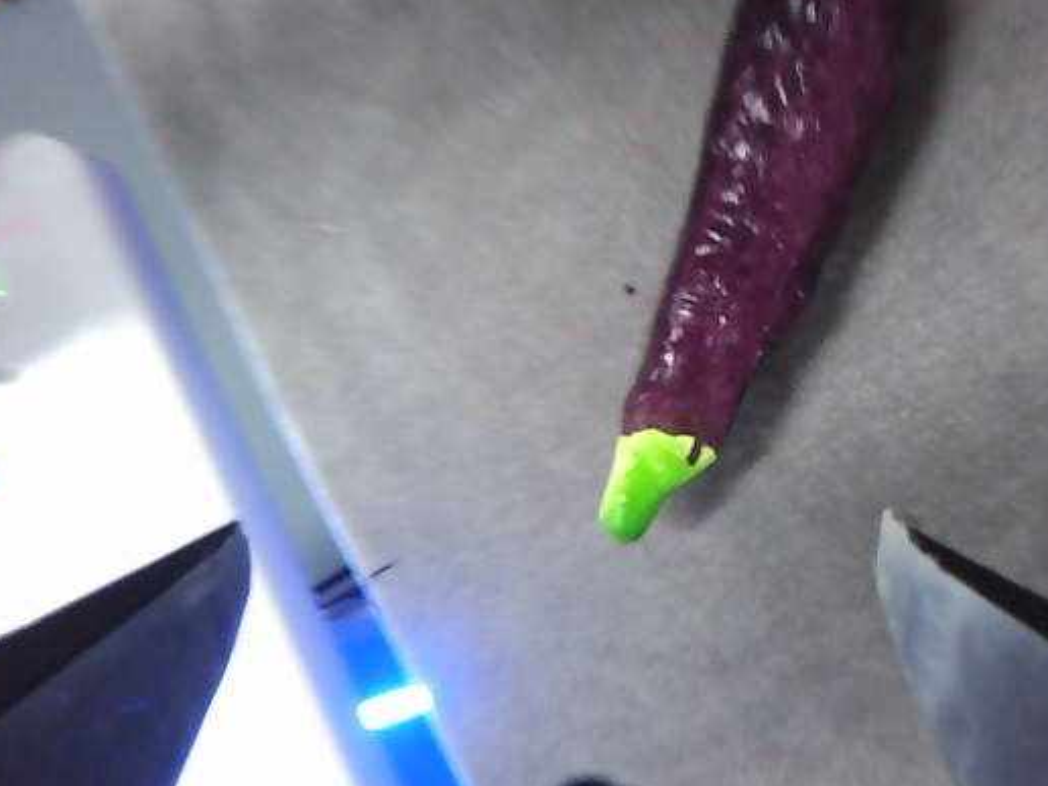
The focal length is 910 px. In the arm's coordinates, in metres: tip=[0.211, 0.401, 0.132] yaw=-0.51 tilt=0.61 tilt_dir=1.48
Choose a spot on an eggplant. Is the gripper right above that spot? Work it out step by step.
Eggplant: pixel (815, 41)
Going straight down, the gripper lands at: (692, 542)
Offset right in the picture ≈ 0.036 m
Offset up in the picture ≈ 0.118 m
Picture right, in the arm's axes = (cos(yaw), sin(yaw)) = (cos(-0.51), sin(-0.51)) = (0.873, -0.488)
Picture up, in the arm's axes = (-sin(yaw), cos(yaw)) = (0.488, 0.873)
Move = offset right × picture right + offset up × picture up = 0.036 × (0.873, -0.488) + 0.118 × (0.488, 0.873) = (0.089, 0.085) m
Goal = tip + move = (0.211, 0.401) + (0.089, 0.085) = (0.300, 0.486) m
Length of the move = √(0.089² + 0.085²) = 0.123 m
Lined up (within 0.02 m)? 0.123 ≥ 0.02, so no
